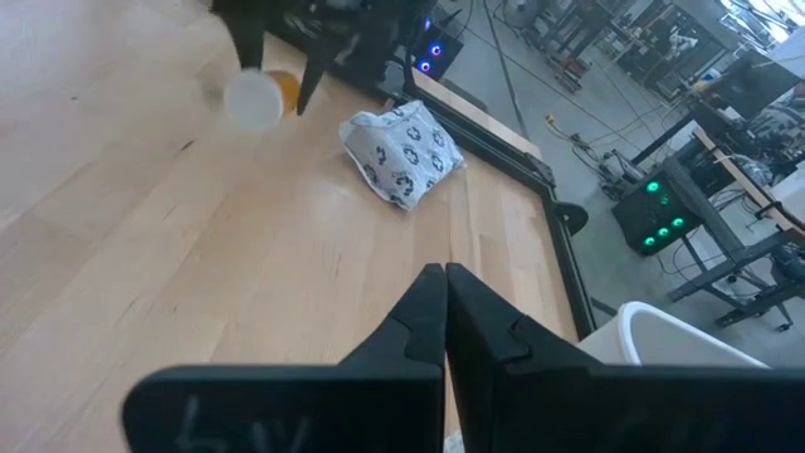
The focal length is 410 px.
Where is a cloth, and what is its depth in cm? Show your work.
Position in the image: (400, 146)
Opposite edges: (369, 112), (432, 188)
Span in pixels = √((432 - 369)² + (188 - 112)²) = 99 px
Real span ≈ 11.4 cm
Depth = focal length × real span / span in pixels = 410 × 11.4 / 99 = 47.2 cm
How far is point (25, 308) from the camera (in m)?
0.23
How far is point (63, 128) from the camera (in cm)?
30.7
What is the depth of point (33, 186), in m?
0.27
